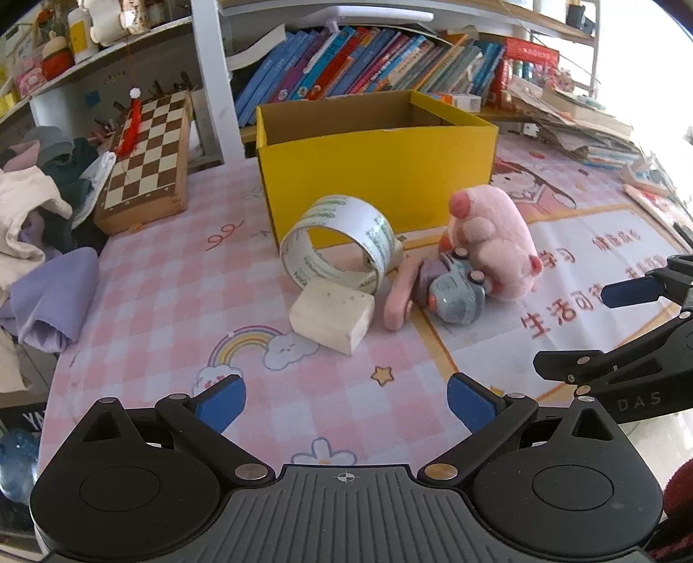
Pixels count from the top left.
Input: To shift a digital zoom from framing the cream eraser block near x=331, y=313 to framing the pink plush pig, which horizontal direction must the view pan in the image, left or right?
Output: right
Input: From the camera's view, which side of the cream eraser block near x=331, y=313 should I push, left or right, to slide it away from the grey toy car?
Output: right
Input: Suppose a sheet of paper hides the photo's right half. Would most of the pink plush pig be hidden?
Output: yes
